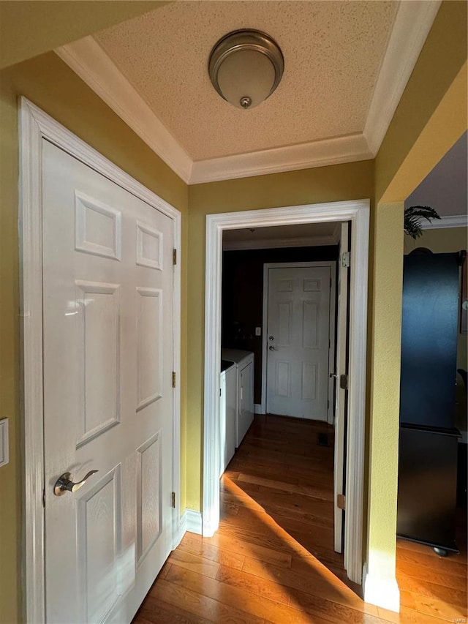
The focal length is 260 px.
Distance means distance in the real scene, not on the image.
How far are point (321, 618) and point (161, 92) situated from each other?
2482mm

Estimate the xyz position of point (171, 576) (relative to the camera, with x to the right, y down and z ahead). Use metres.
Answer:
(-0.34, 1.44, 1.43)

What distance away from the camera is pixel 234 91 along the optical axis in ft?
3.21

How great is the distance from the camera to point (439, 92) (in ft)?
2.15

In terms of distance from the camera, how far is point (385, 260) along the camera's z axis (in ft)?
4.18

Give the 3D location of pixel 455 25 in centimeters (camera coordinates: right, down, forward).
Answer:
(50, -64, 59)

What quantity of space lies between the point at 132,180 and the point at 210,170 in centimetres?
60

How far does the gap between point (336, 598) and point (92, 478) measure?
1.39 meters

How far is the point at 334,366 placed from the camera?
3152mm

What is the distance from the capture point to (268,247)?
3596mm

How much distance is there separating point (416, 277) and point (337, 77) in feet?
3.77

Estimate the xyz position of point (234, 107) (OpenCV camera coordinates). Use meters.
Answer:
(0.00, -0.90, 1.16)

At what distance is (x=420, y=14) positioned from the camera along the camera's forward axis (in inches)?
28.5

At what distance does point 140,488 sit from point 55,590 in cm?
46

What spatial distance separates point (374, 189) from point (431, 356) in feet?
3.44

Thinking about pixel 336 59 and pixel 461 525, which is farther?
pixel 461 525

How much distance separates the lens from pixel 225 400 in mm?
2252

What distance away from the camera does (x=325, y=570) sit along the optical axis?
1.49 m

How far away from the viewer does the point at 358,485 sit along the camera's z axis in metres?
1.40

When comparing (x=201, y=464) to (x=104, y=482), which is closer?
(x=104, y=482)

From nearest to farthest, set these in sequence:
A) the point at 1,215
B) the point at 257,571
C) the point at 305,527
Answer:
the point at 1,215 < the point at 257,571 < the point at 305,527

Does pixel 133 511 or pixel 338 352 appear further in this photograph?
pixel 338 352

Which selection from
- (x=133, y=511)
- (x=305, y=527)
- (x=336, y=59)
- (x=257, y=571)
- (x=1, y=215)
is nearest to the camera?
(x=1, y=215)
